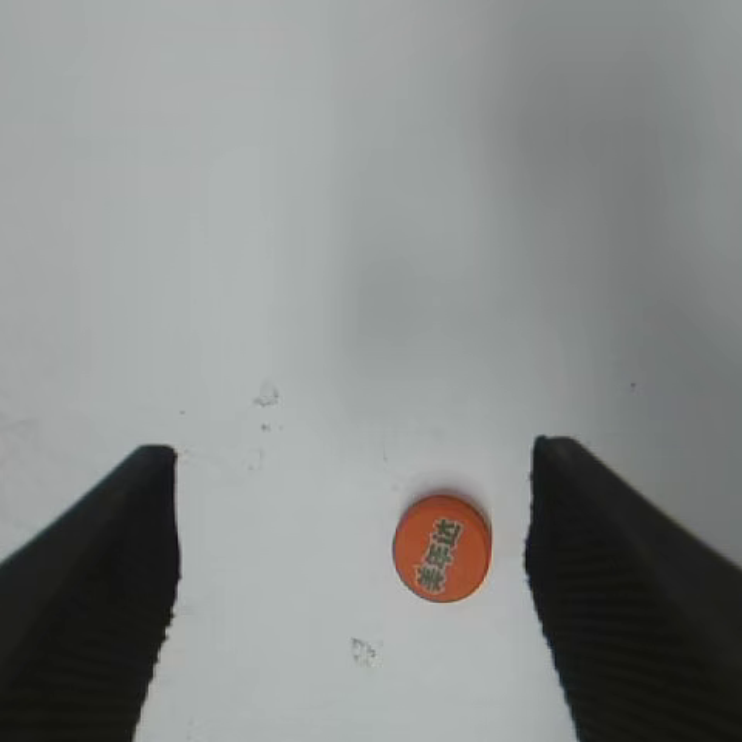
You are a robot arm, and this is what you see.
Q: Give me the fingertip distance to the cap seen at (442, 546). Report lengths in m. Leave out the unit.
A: 0.109
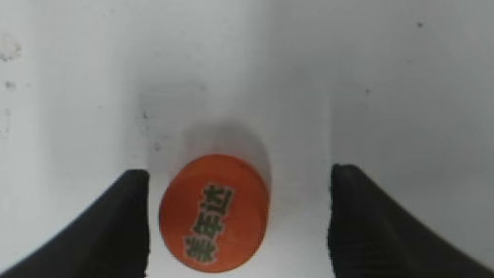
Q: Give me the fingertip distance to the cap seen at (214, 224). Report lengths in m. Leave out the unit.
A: 0.008
